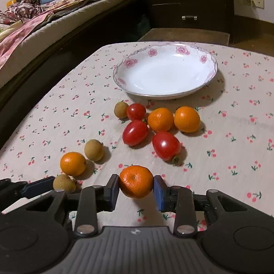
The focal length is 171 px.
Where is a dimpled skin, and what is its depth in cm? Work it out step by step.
Position in the image: (136, 182)
Edges: (135, 198), (136, 165)
Apparent span = sqrt((136 - 135)^2 + (198 - 165)^2) = 33 px
Physical span ≈ 2.8 cm
Depth = focal length * physical span / apparent span = 171 * 2.8 / 33 = 14.5 cm
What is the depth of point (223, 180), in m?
0.17
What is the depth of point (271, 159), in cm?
16.5
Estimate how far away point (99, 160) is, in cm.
22.7
